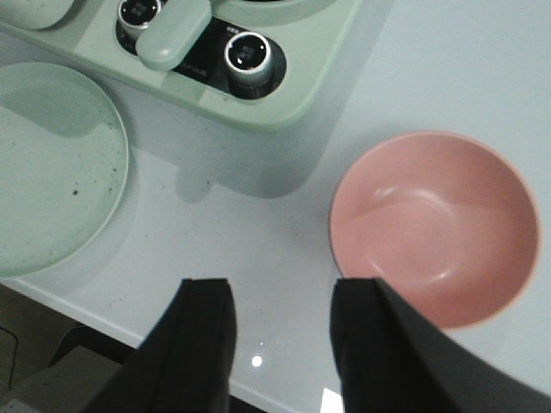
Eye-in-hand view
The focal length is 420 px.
Judging from the image, how far is the surface at [469, 69] from the surface at [503, 68] (cm)? Tell me briefly.
Answer:
Just about 3 centimeters.
please estimate depth for the surface at [462, 50]
I need it in cm. Tell me briefly.
Answer:
It's about 37 centimeters away.
What is the depth value of the surface at [299, 281] (cm)? Tell me briefly.
Answer:
I'd say 34 centimeters.
distance camera the surface at [469, 69]
I need it in cm. Tell me briefly.
Answer:
It's about 36 centimeters away.
Compute the depth of the surface at [102, 218] in camera coordinates. I need it in cm. Tell me briefly.
Answer:
About 35 centimeters from the camera.
Along the viewing direction, how far away is the surface at [503, 68] (cm)? Tell me briefly.
Answer:
Roughly 36 centimeters from the viewpoint.
How far off is the surface at [462, 50] from the surface at [102, 218] (cm)? Tell me briefly.
Answer:
About 33 centimeters, straight-line.
